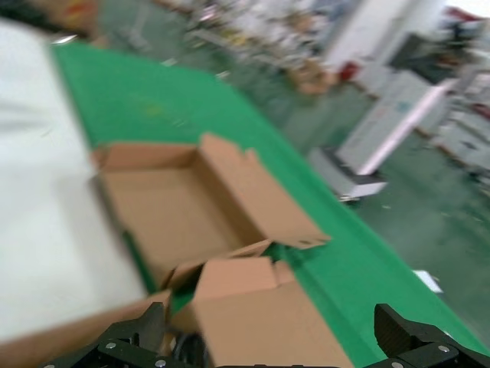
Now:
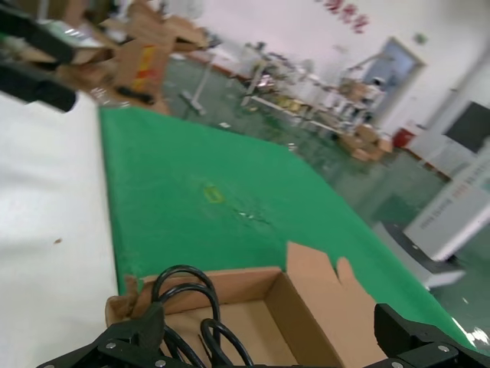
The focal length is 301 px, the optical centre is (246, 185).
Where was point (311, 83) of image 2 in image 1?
[257, 14]
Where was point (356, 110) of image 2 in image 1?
[303, 42]
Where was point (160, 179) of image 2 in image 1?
[111, 98]
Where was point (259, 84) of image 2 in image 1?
[201, 18]
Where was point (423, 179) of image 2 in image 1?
[365, 109]
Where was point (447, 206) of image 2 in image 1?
[370, 128]
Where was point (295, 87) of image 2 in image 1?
[239, 20]
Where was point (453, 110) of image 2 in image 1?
[393, 40]
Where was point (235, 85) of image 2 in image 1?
[176, 19]
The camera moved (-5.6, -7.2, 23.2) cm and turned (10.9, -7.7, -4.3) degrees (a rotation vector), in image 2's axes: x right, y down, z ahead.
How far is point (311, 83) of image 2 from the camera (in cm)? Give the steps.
Match in image 1: (257, 14)
Lens distortion: small
Corrected for the turn = (257, 14) rotated by (-10.9, 7.7, 4.3) degrees = (305, 84)
Disparity in x = 305 - 311 = -6 px, too small to triangulate
Depth ~ 468.4 cm
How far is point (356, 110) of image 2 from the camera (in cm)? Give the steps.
Match in image 1: (303, 42)
Lens distortion: small
Corrected for the turn = (303, 42) rotated by (-10.9, 7.7, 4.3) degrees = (349, 109)
Disparity in x = 349 - 356 = -7 px, too small to triangulate
Depth ~ 533.9 cm
